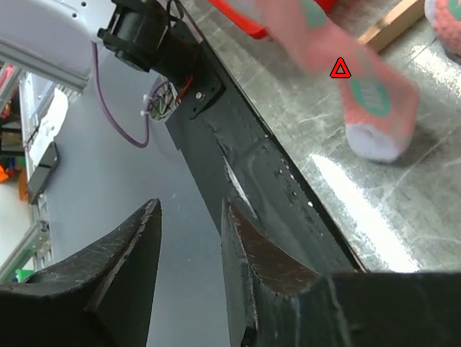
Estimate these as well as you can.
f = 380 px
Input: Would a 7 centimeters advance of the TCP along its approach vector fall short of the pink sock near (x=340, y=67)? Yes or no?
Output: Yes.
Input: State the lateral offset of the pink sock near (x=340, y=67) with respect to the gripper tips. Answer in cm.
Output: 10 centimeters to the right.
